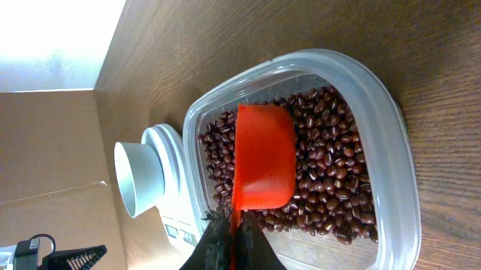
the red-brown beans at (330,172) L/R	right
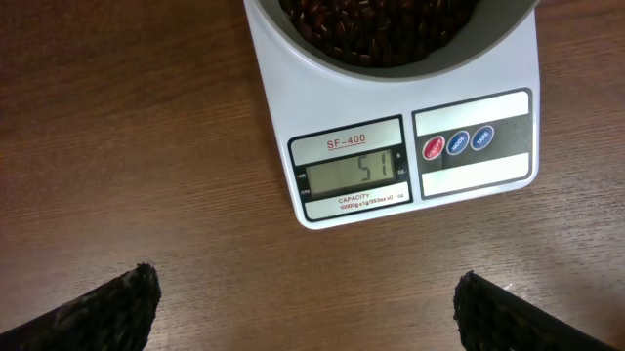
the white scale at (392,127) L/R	right
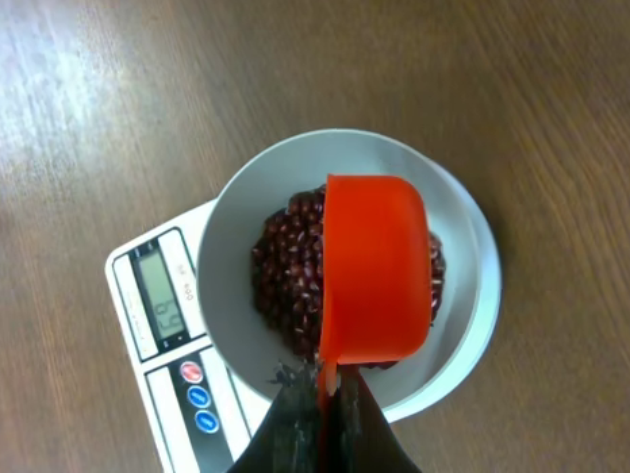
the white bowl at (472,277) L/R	right
